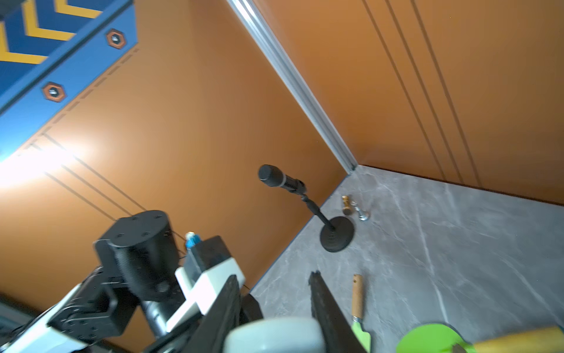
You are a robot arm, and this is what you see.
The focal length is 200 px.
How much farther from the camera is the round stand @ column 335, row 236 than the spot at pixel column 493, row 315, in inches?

The round stand @ column 335, row 236 is more remote from the camera than the spot at pixel column 493, row 315 by 11.5 inches.

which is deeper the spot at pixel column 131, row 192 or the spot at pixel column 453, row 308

As for the spot at pixel column 131, row 192 and the spot at pixel column 453, row 308, the farther away is the spot at pixel column 131, row 192.

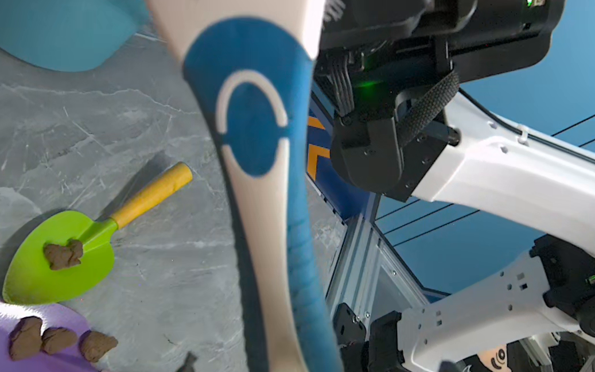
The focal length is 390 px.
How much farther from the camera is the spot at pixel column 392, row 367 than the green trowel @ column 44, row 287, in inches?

The spot at pixel column 392, row 367 is more remote from the camera than the green trowel @ column 44, row 287 by 4.6 inches.

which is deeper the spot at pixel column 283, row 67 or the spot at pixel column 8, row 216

As for the spot at pixel column 283, row 67 and the spot at pixel column 8, row 216, the farther away is the spot at pixel column 8, row 216.

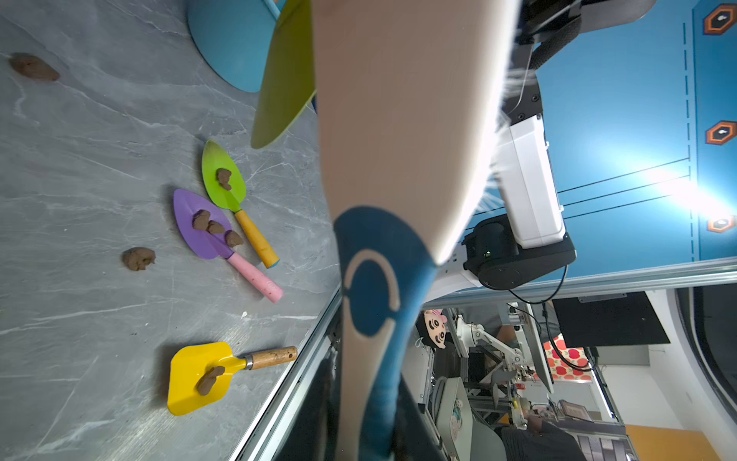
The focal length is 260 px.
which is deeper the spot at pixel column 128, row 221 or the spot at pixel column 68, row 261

As for the spot at pixel column 128, row 221 and the spot at pixel column 68, row 261, the farther away is the spot at pixel column 128, row 221.

